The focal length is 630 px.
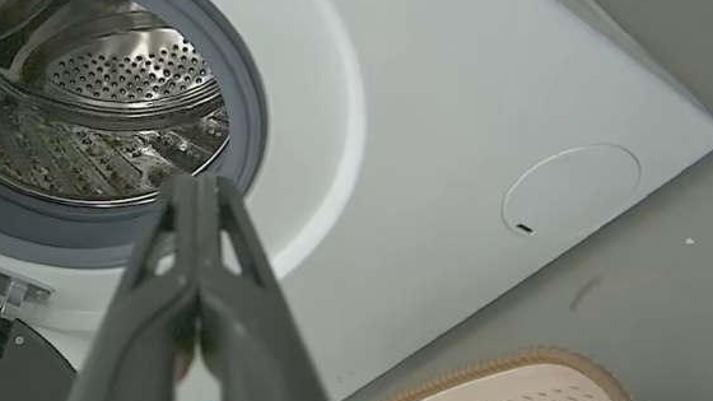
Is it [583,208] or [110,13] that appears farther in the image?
[110,13]

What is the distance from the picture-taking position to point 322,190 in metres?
0.56

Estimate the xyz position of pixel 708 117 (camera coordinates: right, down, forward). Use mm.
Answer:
(269, -67, 572)

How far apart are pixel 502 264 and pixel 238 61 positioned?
0.33m

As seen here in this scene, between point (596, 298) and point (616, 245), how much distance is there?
0.05 meters

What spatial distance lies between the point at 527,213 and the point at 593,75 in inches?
5.58

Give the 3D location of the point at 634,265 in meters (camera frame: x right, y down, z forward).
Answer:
(0.238, 0.056, 0.642)

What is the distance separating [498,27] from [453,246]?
0.738 ft

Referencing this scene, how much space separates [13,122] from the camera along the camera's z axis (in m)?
0.79

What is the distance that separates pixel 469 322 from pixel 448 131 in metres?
0.29

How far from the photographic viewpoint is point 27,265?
0.58m

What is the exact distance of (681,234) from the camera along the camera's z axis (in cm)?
62.1

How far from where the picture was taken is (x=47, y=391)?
562 mm

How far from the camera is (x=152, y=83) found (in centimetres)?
87.4

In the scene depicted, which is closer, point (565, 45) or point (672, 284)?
point (565, 45)

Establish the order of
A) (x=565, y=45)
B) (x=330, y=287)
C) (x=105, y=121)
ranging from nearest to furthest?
1. (x=565, y=45)
2. (x=330, y=287)
3. (x=105, y=121)

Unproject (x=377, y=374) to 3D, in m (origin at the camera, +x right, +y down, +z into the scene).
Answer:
(0.019, 0.199, 0.767)

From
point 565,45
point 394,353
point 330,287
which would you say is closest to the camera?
point 565,45

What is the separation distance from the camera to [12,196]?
1.907 feet

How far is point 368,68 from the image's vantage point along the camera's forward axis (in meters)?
0.47

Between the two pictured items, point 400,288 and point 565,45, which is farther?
point 400,288

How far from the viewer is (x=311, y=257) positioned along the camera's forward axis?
60.1 cm

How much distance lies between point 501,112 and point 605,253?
0.22 m
